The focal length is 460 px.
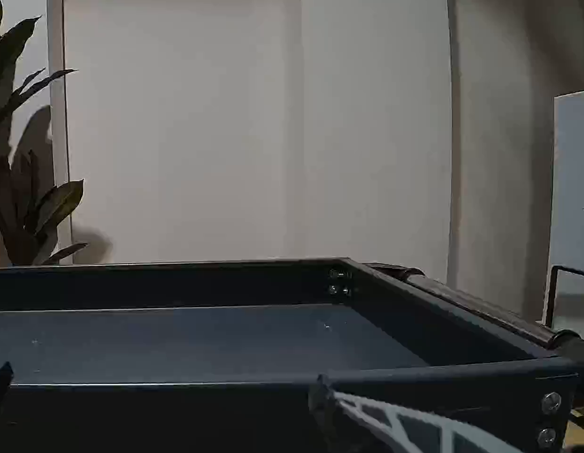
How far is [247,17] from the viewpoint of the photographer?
1626 millimetres

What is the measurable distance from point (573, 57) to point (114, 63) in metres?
1.794

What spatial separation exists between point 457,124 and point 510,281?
0.643 metres

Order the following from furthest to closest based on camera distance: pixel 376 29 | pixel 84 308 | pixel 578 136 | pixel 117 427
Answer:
pixel 376 29 → pixel 84 308 → pixel 578 136 → pixel 117 427

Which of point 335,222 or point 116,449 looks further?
point 335,222

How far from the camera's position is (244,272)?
0.559m

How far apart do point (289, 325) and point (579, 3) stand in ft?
7.016

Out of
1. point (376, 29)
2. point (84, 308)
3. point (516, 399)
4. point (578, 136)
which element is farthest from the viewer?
point (376, 29)

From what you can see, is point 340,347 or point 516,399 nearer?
point 516,399

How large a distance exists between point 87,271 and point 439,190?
134.2 centimetres

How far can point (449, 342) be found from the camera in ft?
1.160

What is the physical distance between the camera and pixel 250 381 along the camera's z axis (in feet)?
0.685

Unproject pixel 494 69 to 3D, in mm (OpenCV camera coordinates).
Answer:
(773, -591, 1854)

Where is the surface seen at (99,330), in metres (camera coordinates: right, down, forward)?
(-0.196, 0.108, 0.447)

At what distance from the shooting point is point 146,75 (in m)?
1.562

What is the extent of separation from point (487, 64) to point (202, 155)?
3.670 ft

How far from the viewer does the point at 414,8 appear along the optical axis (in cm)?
156.8

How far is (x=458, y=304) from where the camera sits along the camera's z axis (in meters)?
0.438

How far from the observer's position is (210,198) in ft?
5.382

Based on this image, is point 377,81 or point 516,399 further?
point 377,81

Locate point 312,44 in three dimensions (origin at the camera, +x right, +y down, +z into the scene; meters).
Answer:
(0.075, -0.572, 1.500)

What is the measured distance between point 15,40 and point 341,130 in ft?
3.289

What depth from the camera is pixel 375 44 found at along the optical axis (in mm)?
1546
